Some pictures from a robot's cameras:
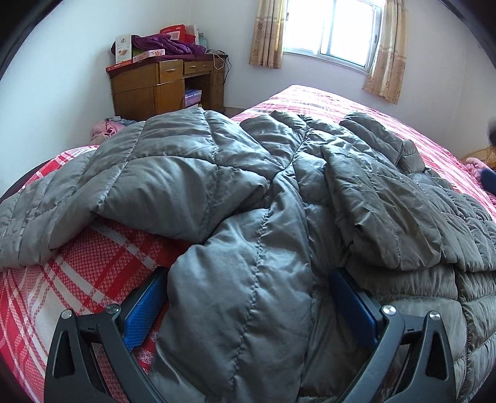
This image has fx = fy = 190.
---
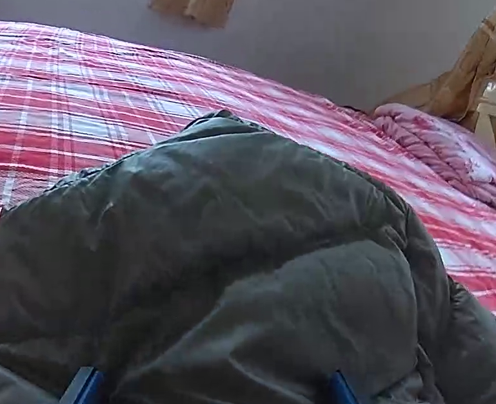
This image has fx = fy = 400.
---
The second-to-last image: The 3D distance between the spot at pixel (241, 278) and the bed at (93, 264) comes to 9.3 cm.
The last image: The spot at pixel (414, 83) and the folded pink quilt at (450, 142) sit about 83.5 cm from each other.
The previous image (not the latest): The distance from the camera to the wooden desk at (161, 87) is 98.9 cm.
